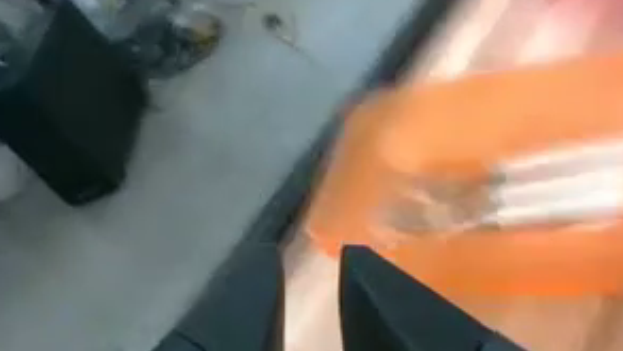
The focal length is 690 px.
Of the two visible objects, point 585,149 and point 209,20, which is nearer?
point 585,149

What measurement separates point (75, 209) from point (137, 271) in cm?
62.6

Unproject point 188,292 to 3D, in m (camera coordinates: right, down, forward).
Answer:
(-0.363, 0.339, 1.995)

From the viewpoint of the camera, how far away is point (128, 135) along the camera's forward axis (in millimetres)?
2698

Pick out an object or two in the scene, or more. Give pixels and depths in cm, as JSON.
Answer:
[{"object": "orange bin", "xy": [511, 190], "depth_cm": 44.5}]

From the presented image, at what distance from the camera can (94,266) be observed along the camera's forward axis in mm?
2325

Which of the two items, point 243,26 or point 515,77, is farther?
point 243,26

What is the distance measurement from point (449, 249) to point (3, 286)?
99.80 inches

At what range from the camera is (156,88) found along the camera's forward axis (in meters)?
3.034

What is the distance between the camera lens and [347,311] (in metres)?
0.098

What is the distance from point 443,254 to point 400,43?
26.9 cm

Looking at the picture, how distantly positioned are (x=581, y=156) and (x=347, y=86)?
1.860m

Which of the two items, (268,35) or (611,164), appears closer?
(611,164)

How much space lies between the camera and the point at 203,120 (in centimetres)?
262.4

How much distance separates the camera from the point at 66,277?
7.773 feet

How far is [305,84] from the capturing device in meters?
2.419

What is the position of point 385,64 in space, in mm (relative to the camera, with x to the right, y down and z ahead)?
(63, -96, 601)

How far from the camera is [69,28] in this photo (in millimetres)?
2575
